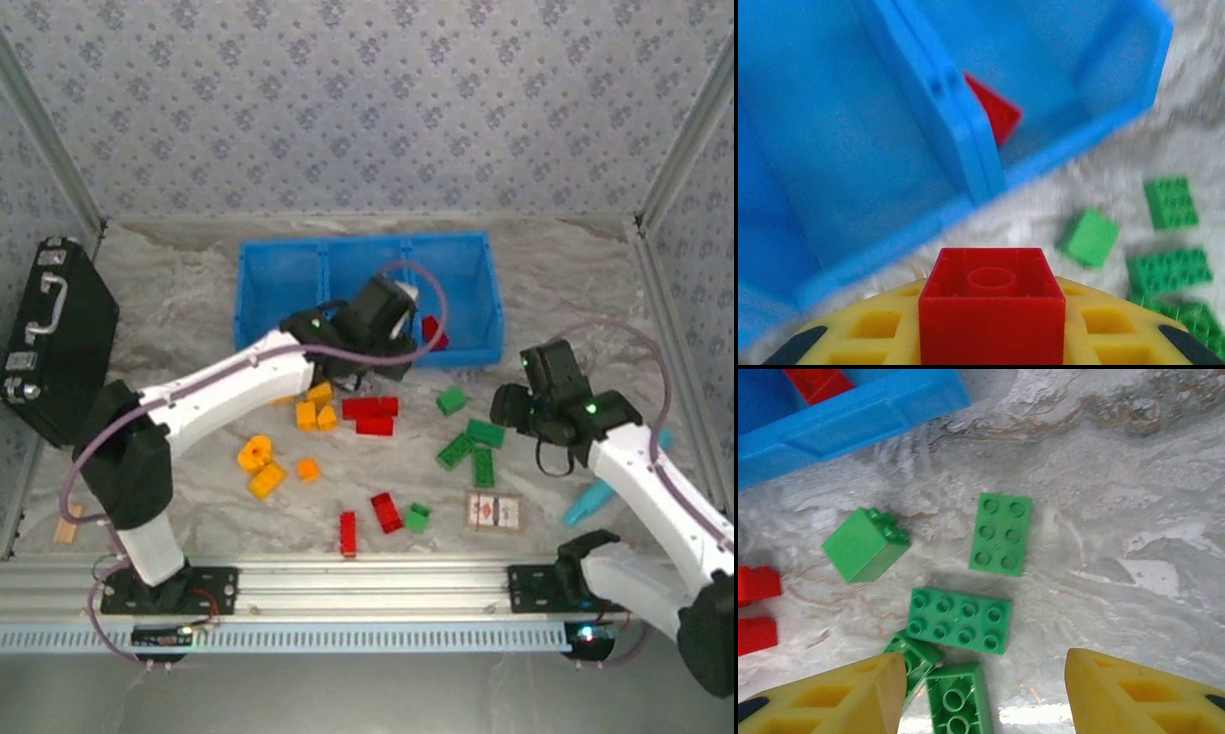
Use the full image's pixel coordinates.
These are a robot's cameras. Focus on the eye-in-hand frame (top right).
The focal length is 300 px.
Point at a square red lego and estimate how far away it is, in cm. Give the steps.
Position in the image: (991, 305)
Endpoints: (918, 306), (1065, 306)
Span in the image = 1065 - 918 = 147 px
Physical span ~ 2.9 cm
Distance from the camera = focal length * physical span / span in the image = 300 * 2.9 / 147 = 5.9 cm
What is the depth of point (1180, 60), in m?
0.32
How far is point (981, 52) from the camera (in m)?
0.30
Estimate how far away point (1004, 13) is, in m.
0.31
